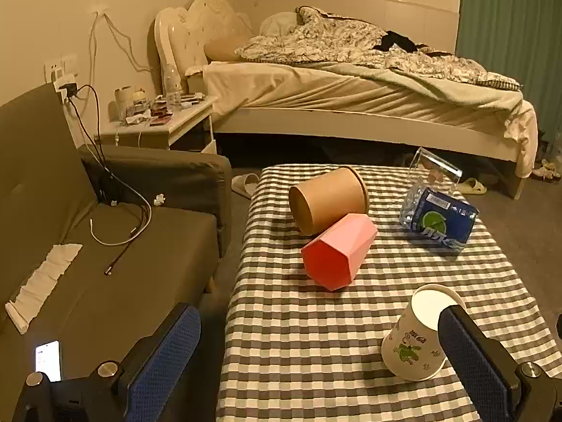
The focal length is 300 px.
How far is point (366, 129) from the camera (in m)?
1.434
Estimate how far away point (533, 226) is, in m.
1.373
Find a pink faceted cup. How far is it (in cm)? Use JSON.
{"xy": [339, 251], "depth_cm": 31.8}
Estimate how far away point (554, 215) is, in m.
1.490
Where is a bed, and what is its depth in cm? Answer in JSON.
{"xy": [354, 94], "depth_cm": 135.8}
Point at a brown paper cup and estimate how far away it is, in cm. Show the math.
Pixel: (328, 199)
Edge pixels: (292, 214), (365, 187)
Size in the image = √((365 − 292)² + (214 − 187)²) = 78 px
Physical size ≈ 11.1 cm
Depth = focal length × physical size ÷ size in the image = 300 × 11.1 ÷ 78 = 42.7 cm
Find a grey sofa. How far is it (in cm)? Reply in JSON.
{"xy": [131, 295], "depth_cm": 55.5}
